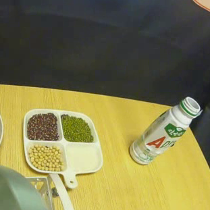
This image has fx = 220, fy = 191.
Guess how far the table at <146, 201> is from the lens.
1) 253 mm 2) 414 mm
2) 414 mm
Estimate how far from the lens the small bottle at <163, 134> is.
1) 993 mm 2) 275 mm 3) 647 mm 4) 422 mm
4) 422 mm
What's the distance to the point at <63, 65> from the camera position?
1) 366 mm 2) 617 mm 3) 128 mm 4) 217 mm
2) 617 mm
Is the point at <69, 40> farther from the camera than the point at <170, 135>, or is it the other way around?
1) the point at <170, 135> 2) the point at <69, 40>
2) the point at <69, 40>
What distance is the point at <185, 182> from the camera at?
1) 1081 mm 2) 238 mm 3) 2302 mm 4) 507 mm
4) 507 mm
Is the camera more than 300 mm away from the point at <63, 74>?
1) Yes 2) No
1) Yes
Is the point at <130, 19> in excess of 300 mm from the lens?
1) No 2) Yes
2) Yes
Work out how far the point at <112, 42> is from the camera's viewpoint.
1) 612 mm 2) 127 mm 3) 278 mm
1) 612 mm
